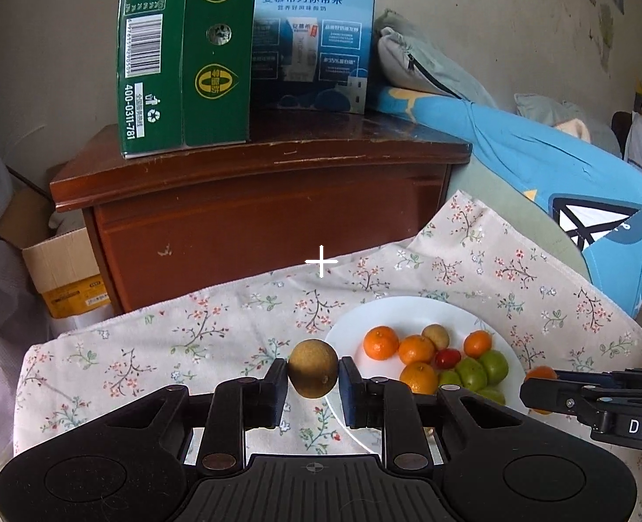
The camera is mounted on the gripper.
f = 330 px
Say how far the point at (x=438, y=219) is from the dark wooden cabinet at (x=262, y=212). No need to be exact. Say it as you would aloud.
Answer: two hundred forty millimetres
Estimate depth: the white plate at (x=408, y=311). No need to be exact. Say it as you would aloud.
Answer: three hundred forty-five millimetres
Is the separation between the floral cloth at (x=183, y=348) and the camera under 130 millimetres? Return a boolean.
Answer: false
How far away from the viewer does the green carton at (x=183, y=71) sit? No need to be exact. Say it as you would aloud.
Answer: two hundred seventeen millimetres
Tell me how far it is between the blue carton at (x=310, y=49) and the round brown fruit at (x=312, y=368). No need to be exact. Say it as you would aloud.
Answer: five hundred eight millimetres
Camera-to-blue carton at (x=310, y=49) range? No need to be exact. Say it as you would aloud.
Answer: four hundred sixty millimetres
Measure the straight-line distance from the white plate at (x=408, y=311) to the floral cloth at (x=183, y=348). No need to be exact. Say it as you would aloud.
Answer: two hundred thirty-six millimetres
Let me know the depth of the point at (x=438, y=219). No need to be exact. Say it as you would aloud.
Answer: four hundred twenty-seven millimetres
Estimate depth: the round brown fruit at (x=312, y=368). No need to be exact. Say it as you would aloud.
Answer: one hundred forty-six millimetres
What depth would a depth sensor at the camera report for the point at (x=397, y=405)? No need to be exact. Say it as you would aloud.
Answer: eighty-nine millimetres
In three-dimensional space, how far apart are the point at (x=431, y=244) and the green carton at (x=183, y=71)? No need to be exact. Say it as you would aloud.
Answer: three hundred eighty-three millimetres
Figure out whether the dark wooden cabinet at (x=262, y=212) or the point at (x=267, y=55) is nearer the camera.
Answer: the dark wooden cabinet at (x=262, y=212)
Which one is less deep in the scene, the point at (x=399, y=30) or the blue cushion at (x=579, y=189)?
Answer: the blue cushion at (x=579, y=189)
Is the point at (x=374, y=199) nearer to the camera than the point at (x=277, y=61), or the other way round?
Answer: the point at (x=374, y=199)
